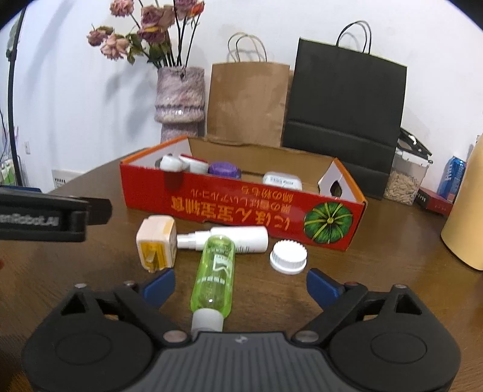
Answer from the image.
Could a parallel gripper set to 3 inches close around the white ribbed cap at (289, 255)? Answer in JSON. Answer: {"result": true}
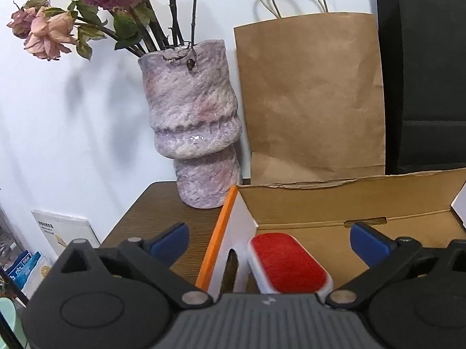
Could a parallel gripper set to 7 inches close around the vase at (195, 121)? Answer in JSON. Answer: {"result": true}
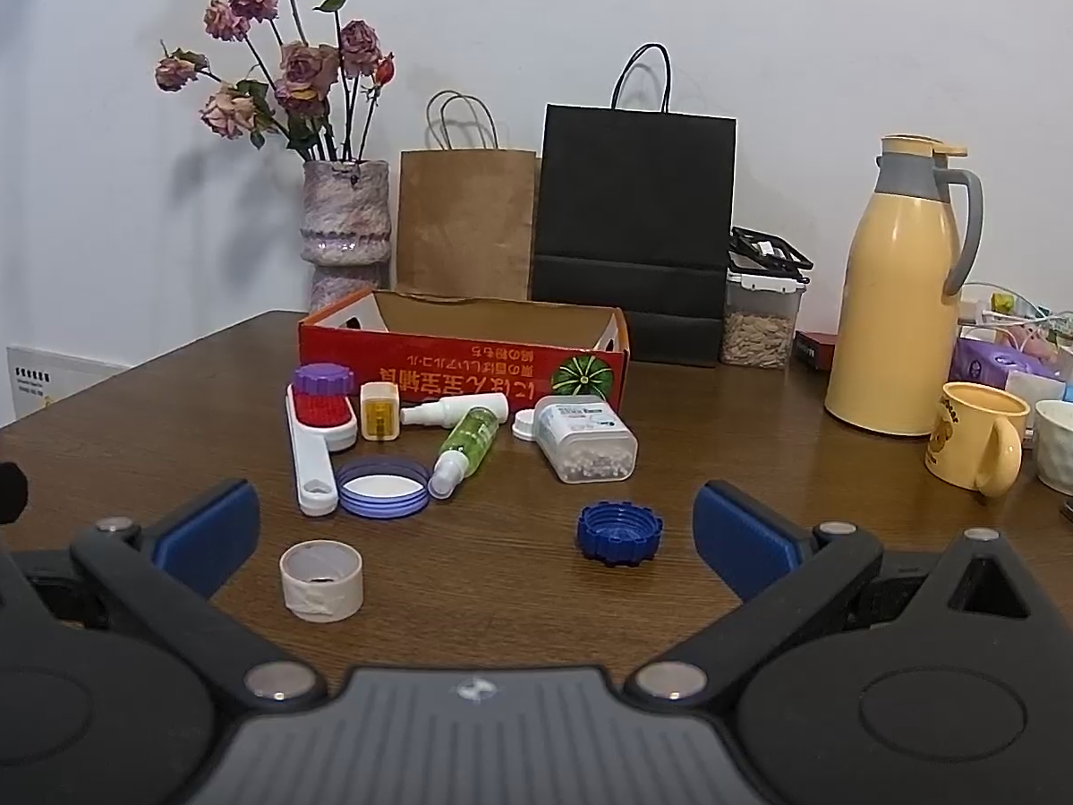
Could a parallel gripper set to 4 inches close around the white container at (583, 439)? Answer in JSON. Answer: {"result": true}
